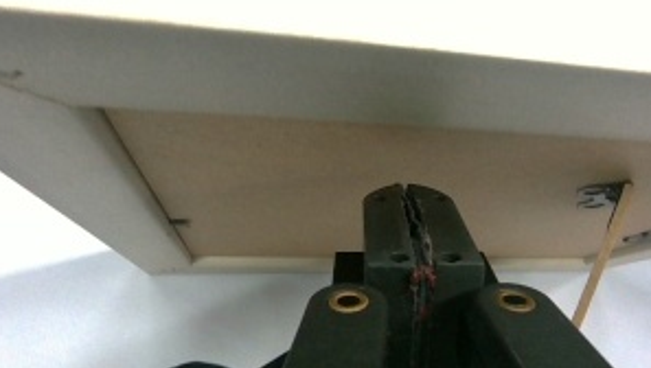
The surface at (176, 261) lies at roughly 21.6 cm from the camera.
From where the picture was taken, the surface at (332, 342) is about 6.3 cm away.
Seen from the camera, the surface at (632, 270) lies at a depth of 27.5 cm.
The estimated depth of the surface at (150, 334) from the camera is 21.6 cm.
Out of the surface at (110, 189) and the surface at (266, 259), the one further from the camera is the surface at (266, 259).
